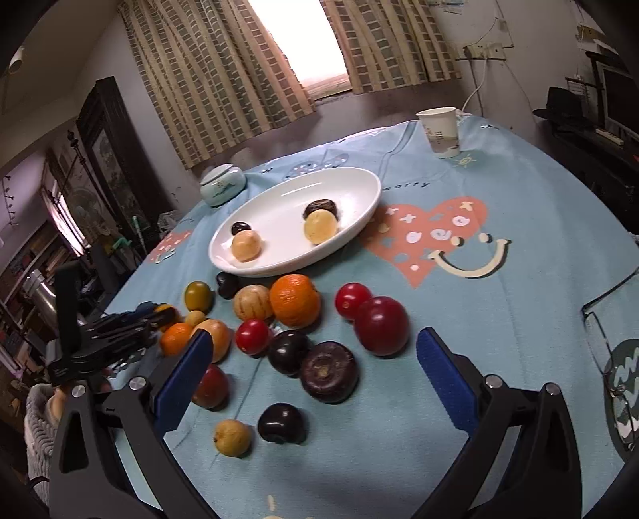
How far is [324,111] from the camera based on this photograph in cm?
101.9

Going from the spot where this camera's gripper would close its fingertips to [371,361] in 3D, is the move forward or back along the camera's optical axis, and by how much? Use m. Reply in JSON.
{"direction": "forward", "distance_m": 0.032}

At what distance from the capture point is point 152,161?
139.1 cm

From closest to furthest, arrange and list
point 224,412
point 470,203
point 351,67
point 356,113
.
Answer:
point 224,412 → point 470,203 → point 351,67 → point 356,113

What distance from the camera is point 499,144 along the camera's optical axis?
0.984 ft

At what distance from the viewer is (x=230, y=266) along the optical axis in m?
0.301

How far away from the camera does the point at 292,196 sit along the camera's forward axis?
16.64 inches

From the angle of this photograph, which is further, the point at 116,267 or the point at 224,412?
the point at 116,267

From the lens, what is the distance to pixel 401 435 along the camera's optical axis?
111mm

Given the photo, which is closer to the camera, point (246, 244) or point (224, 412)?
point (224, 412)

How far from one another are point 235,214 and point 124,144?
1.576m

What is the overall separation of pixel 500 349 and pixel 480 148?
1.173ft

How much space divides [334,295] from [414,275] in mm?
76

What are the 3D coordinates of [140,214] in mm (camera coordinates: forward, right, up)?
(1448, -1296, 340)

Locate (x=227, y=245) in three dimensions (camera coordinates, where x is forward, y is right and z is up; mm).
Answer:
(356, -136, 23)

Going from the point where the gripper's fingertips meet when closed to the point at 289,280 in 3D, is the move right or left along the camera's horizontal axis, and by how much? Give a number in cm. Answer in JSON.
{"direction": "left", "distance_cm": 2.3}

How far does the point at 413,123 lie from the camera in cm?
53.4

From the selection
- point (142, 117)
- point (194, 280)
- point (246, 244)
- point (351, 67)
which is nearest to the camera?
point (246, 244)

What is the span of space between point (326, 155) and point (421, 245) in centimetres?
42.6

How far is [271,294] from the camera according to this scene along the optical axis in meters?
0.202

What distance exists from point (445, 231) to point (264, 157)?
1.224m

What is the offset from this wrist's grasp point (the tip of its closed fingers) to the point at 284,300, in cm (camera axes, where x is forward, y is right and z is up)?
(6.3, -2.6, 0.5)

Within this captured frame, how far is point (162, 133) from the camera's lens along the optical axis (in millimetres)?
1229

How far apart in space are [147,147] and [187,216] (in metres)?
1.223

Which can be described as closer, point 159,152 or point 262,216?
point 262,216

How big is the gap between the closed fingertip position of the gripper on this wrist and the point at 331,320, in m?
0.078

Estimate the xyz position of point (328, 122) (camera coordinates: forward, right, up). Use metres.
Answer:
(1.052, 0.056, 0.668)
